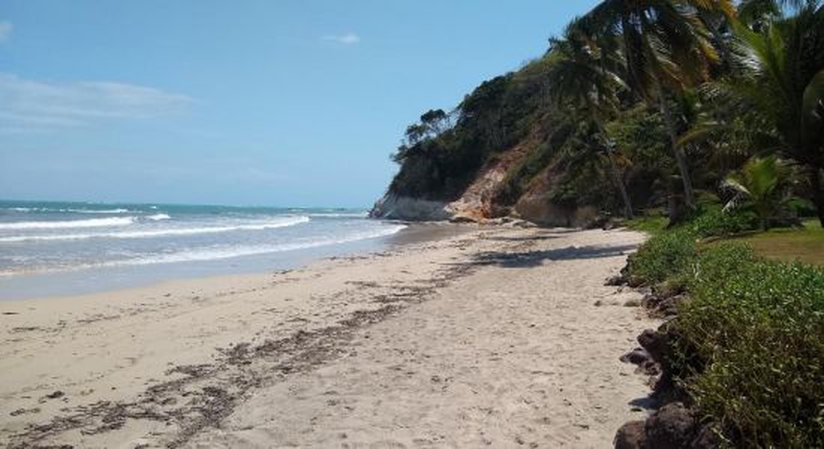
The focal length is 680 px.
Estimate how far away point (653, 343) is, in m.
5.27
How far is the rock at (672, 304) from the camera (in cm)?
810.5
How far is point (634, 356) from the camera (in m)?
6.26
